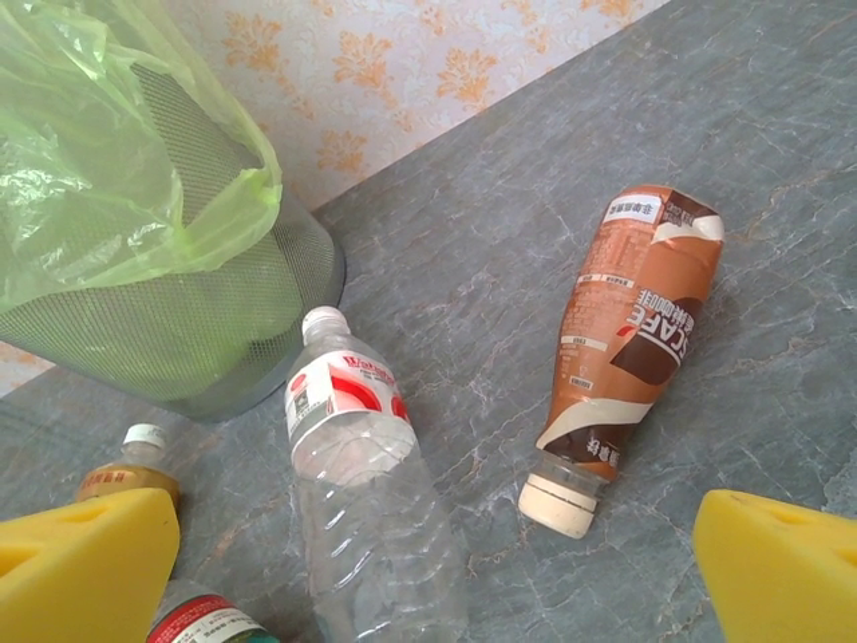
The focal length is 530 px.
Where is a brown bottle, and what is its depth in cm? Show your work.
Pixel: (632, 323)
Endpoints: (547, 526), (680, 193)
Span in the image = sqrt((680 - 547)^2 + (526 - 193)^2) = 359 px
True span: about 16.2 cm
Depth = focal length * true span / span in the image = 530 * 16.2 / 359 = 23.9 cm
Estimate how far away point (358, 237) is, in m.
0.488
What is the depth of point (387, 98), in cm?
49.0
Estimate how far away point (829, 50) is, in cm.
32.2
